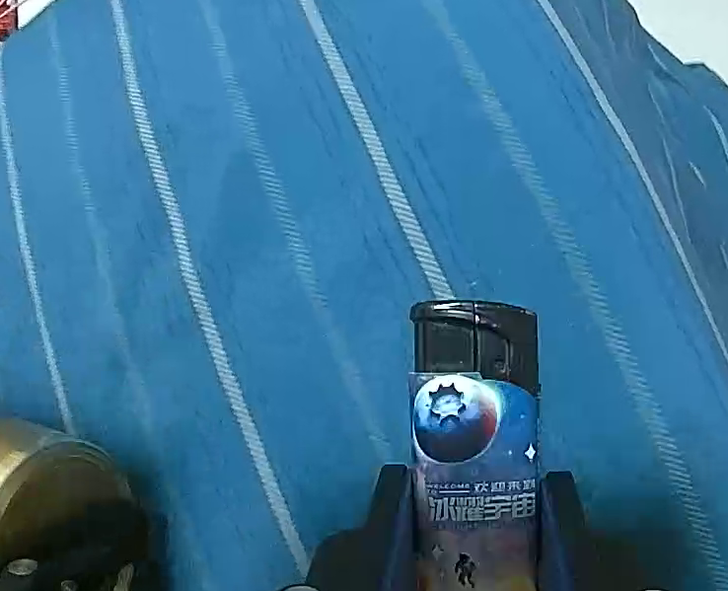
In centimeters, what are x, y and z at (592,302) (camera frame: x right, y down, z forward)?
(5.9, 0.2, 14.9)

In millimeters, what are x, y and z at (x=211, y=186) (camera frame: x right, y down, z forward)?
(-49, -34, 187)

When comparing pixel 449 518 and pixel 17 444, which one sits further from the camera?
pixel 17 444

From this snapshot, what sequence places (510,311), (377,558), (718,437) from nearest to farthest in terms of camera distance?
(377,558)
(510,311)
(718,437)

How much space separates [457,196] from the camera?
164 millimetres

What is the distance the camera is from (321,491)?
163mm

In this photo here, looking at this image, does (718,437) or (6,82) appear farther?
(6,82)

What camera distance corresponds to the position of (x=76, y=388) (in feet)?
0.63

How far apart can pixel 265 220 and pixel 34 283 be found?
10.1 centimetres

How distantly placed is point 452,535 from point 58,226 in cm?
17.8

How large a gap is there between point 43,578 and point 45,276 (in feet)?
0.39

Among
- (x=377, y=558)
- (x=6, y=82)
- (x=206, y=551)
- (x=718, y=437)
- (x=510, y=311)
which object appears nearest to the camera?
(x=377, y=558)

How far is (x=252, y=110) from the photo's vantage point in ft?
0.61

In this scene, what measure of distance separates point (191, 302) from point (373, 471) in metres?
0.08

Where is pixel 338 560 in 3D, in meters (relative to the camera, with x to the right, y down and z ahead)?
(-0.005, 0.043, 0.092)

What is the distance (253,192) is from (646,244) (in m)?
0.12

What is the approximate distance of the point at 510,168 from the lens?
0.16 metres

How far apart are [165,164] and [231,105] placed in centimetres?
2.9

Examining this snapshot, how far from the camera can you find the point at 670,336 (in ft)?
0.47

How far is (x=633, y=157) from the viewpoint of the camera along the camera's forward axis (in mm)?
155

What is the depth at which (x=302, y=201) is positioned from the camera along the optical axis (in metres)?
0.18

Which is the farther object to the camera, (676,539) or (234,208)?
(234,208)

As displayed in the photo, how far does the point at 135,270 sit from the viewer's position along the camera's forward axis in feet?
0.63
